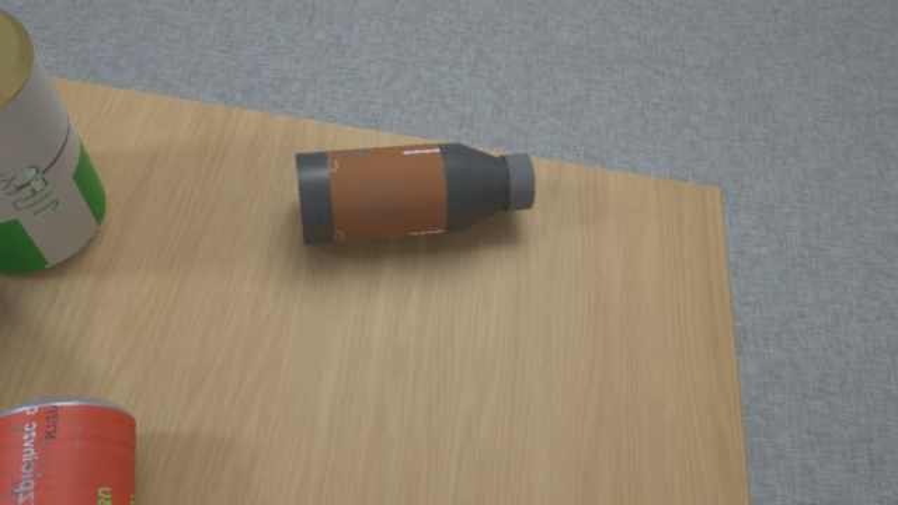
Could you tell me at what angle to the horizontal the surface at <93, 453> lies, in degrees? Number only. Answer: 41
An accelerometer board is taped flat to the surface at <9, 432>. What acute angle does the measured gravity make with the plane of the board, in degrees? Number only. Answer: 65
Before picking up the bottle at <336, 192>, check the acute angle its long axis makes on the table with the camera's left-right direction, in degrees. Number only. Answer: 10
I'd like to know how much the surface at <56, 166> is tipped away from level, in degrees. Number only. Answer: 90
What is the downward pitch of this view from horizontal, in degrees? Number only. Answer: 58
